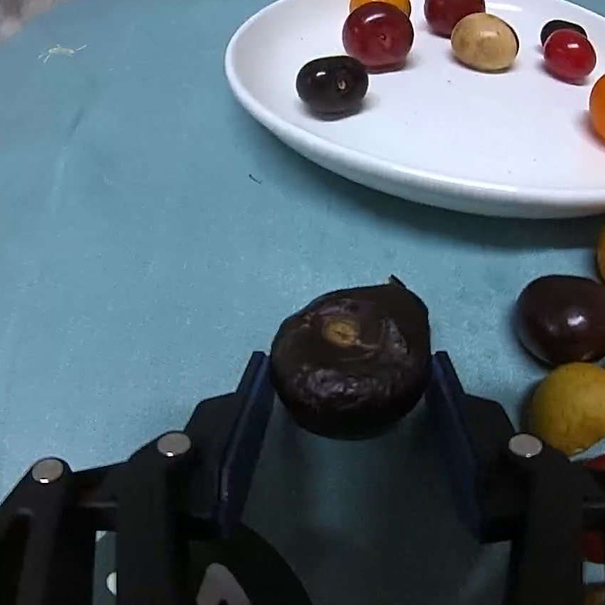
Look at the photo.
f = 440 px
The wrinkled dark fruit located at (350,361) is roughly 4.2 centimeters across.
The distance of the wrinkled dark fruit located at (350,361) from the white plate located at (463,183) is about 6.3 centimeters.
